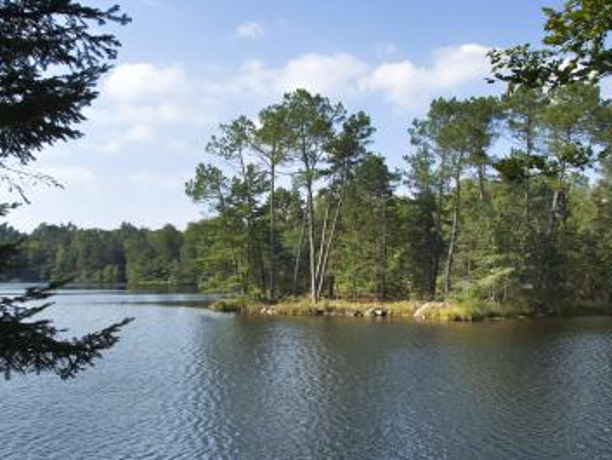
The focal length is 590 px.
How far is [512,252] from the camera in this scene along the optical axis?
42039 mm

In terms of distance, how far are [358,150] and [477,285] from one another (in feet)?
44.9

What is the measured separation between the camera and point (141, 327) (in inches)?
1518

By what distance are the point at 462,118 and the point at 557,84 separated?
4176 centimetres

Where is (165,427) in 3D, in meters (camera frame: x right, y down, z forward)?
(-3.92, 5.51, 16.19)

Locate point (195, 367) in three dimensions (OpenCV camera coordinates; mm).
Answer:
(-4720, 5824, 24781)

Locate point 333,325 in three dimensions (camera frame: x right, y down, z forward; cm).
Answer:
(176, 624, 3853)

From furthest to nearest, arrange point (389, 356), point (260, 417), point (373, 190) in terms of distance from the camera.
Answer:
point (373, 190), point (389, 356), point (260, 417)

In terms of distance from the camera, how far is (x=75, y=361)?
5044 millimetres

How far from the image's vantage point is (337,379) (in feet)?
72.5

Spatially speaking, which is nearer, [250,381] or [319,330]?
[250,381]

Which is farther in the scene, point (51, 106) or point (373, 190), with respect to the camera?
point (373, 190)

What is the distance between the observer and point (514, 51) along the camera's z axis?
12.5ft

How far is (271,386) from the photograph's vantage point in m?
21.3

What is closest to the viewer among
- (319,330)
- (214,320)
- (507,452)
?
(507,452)

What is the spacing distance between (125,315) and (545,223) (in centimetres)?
3379

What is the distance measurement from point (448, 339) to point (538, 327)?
872cm

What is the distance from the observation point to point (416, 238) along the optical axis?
53.1 meters

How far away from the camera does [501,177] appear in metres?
4.06

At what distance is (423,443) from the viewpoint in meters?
14.8

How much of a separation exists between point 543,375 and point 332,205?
30253 mm

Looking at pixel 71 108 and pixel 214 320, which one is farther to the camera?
pixel 214 320

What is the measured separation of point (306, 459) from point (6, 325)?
10.6m
